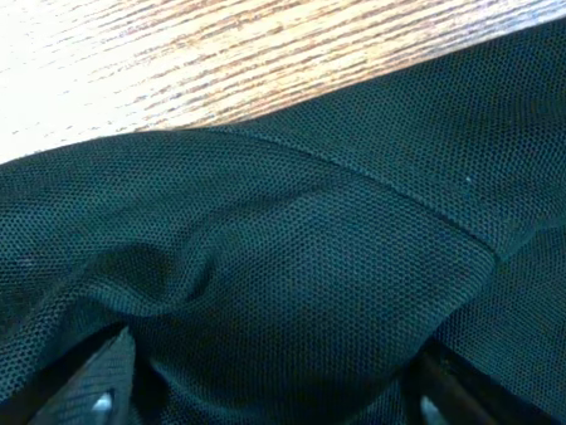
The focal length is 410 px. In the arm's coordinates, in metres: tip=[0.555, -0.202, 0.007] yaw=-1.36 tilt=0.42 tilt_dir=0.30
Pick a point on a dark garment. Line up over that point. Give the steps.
Dark garment: at (435, 205)
Going straight down, the gripper lands at: (265, 343)
Gap right in the picture ≈ 0.034 m
Gap up in the picture ≈ 0.033 m
Picture right, in the arm's axes = (cos(yaw), sin(yaw)) = (cos(-1.36), sin(-1.36)) = (0.209, -0.978)
Picture up, in the arm's axes = (-sin(yaw), cos(yaw)) = (0.978, 0.209)
Move = gap right × picture right + gap up × picture up = 0.034 × (0.209, -0.978) + 0.033 × (0.978, 0.209) = (0.039, -0.026) m
Target = tip + move = (0.555, -0.202) + (0.039, -0.026) = (0.594, -0.228) m
Length of the move = √(0.039² + (-0.026)²) = 0.047 m
Lined up already (within 0.02 m)? 0.047 ≥ 0.02, so no
